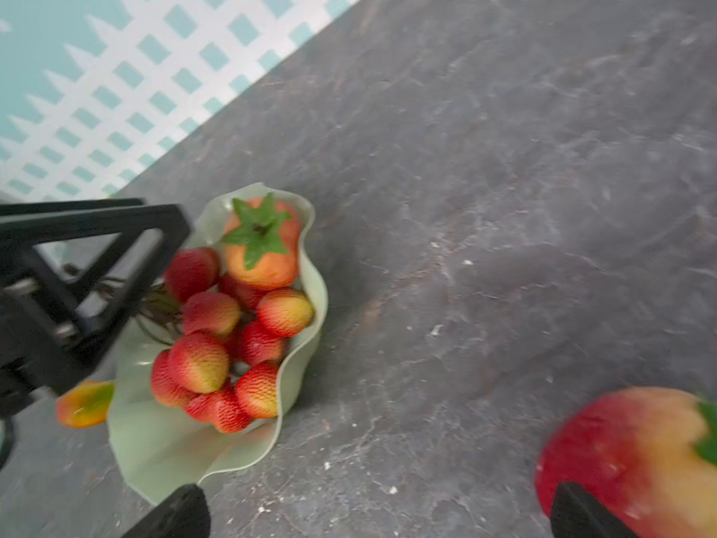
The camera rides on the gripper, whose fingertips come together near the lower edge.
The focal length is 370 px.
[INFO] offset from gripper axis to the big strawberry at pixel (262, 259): left by 7.0 centimeters, up by 0.7 centimeters
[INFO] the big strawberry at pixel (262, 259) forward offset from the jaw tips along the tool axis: 14.9 centimeters
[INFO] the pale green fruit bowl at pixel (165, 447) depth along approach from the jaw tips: 14.4 centimeters
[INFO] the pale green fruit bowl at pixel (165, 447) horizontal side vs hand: left
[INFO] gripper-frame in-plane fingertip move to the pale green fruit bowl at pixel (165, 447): left by 16.2 centimeters, down by 13.3 centimeters
